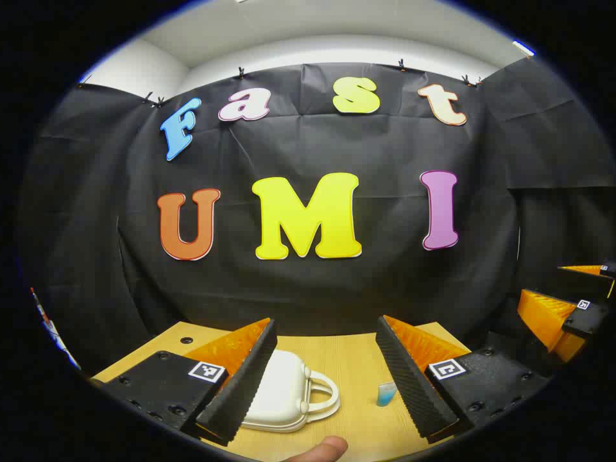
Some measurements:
(1) How far off is the surface at [192, 176] from whoever took this picture, in cm? Just the number.
Solution: 67.8
(2) Locate a light wooden table and estimate the distance from the camera (cm).
Solution: [356, 366], 44.2 centimetres
(3) If I drew a straight line from the surface at [275, 187] to the surface at [484, 247], how long would it be, in cm? Just the number.
Solution: 80.6
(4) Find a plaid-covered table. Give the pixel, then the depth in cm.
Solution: not visible
